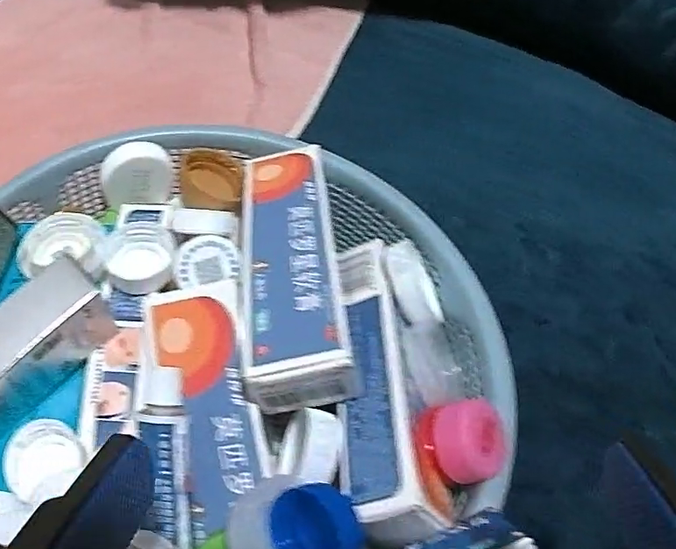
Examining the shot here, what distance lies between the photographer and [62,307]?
0.165 meters

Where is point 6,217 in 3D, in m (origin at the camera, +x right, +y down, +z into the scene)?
(-0.144, -0.026, 0.203)

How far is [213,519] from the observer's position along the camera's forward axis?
6.30 inches

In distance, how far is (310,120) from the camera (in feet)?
1.386

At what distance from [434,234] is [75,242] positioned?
0.157 meters

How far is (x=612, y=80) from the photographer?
543 mm

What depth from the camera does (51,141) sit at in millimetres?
362

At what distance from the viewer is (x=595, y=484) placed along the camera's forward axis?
0.805ft

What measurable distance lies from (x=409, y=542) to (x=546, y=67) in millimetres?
557

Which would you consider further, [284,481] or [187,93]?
[187,93]

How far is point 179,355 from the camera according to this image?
179 millimetres

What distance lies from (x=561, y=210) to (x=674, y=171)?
186mm

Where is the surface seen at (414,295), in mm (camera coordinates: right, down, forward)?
(31, 8, 217)

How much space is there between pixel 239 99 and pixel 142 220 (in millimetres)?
237

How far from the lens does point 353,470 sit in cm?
16.2

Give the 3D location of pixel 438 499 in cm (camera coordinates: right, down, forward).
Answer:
(3.2, 7.2, 16.2)

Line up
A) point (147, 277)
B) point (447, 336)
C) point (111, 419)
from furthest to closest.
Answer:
1. point (447, 336)
2. point (147, 277)
3. point (111, 419)

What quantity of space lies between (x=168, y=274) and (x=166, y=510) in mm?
92

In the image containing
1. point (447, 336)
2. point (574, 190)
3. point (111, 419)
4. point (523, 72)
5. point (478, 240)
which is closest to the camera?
point (111, 419)

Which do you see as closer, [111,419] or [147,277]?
[111,419]

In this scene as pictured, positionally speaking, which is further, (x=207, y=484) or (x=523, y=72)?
(x=523, y=72)

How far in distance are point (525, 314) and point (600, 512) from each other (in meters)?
0.130

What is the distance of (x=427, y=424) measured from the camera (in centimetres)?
17.6
